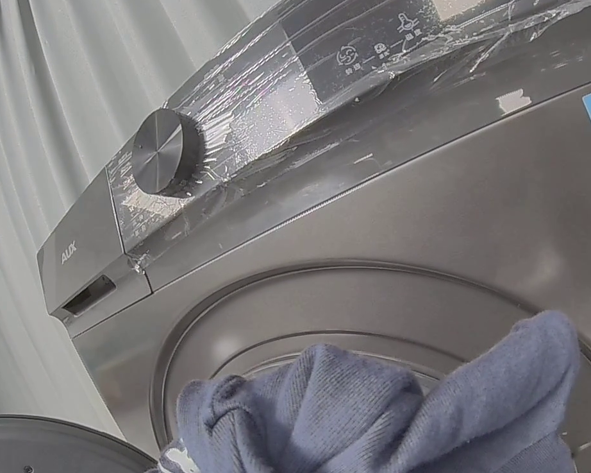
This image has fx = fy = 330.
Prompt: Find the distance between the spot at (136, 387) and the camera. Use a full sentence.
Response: From where the picture was taken, the spot at (136, 387) is about 31.2 cm away.

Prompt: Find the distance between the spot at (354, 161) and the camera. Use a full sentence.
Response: From where the picture was taken, the spot at (354, 161) is about 17.6 cm away.

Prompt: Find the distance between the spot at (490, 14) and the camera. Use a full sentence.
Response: From where the picture was taken, the spot at (490, 14) is about 13.0 cm away.

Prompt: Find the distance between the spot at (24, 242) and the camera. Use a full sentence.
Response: From where the picture was taken, the spot at (24, 242) is about 124.3 cm away.

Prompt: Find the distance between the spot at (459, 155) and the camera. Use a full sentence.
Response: From where the picture was taken, the spot at (459, 155) is about 15.5 cm away.

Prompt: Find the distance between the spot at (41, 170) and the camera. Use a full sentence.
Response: From where the picture was taken, the spot at (41, 170) is about 108.3 cm away.

